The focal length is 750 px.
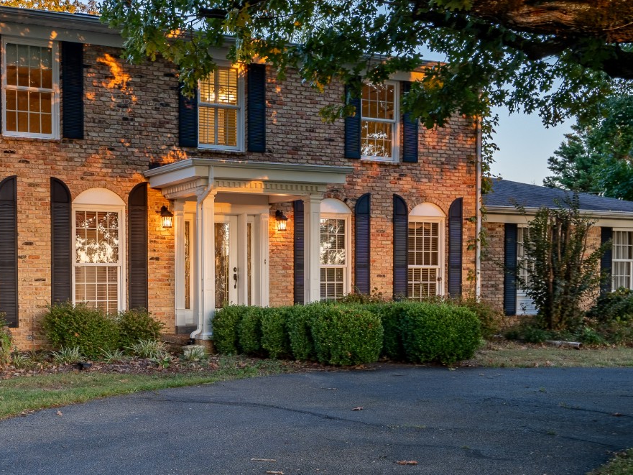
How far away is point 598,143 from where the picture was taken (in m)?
27.9

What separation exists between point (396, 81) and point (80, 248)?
322 inches

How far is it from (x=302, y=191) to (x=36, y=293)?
17.4 ft

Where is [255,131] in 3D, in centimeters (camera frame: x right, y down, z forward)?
(-129, -213, 1566)

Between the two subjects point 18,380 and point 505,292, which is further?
point 505,292

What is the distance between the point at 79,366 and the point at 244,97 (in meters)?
6.65

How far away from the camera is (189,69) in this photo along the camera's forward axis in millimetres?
9392

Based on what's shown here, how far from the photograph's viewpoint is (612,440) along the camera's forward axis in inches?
294

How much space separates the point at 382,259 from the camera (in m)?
17.4

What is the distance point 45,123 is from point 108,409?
22.8 ft

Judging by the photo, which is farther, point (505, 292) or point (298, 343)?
point (505, 292)

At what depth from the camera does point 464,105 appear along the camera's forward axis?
370 inches

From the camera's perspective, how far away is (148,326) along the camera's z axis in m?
13.2

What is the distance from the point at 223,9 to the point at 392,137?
935 cm

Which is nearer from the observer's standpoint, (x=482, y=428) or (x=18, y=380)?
(x=482, y=428)

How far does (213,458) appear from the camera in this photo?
6034 mm

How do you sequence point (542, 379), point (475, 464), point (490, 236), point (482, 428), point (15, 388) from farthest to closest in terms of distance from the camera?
point (490, 236) > point (542, 379) > point (15, 388) > point (482, 428) > point (475, 464)

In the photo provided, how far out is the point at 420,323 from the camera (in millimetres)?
12861

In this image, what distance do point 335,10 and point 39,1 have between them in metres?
16.3

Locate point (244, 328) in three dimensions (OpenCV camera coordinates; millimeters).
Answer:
(-1285, 1621, 13364)

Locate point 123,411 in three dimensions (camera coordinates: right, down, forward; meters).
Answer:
(-2.15, 1.94, 8.08)

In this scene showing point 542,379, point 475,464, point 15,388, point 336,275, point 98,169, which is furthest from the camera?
point 336,275

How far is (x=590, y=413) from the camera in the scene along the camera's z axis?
29.0ft
